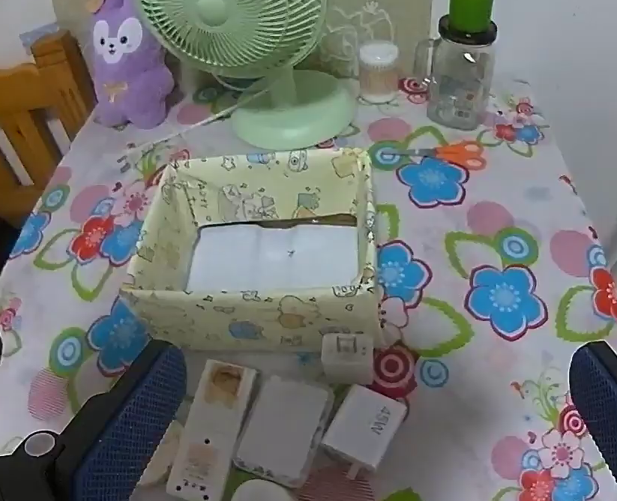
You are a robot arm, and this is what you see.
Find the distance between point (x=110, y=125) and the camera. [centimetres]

The depth is 67 centimetres.

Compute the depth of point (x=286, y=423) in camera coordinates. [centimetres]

Its depth is about 34 centimetres.

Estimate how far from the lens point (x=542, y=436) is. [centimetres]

The camera is 33 centimetres from point (x=542, y=436).

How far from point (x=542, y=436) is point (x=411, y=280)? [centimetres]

Looks like 20 centimetres.

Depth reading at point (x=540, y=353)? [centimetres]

38 centimetres.

